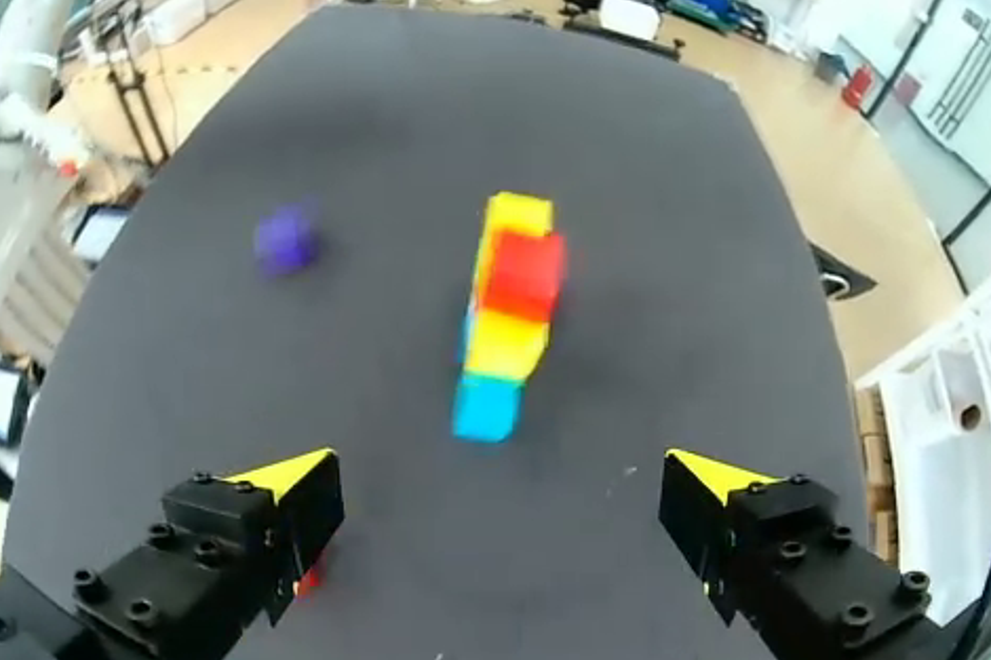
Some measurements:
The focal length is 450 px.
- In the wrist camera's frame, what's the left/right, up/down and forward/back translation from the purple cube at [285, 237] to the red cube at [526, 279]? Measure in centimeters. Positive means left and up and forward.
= [-16.0, -3.4, -8.2]
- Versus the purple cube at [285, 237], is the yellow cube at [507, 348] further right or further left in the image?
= right
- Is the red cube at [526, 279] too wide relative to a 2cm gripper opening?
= Yes
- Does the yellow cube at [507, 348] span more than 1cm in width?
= Yes
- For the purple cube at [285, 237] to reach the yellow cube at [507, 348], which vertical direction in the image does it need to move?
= down
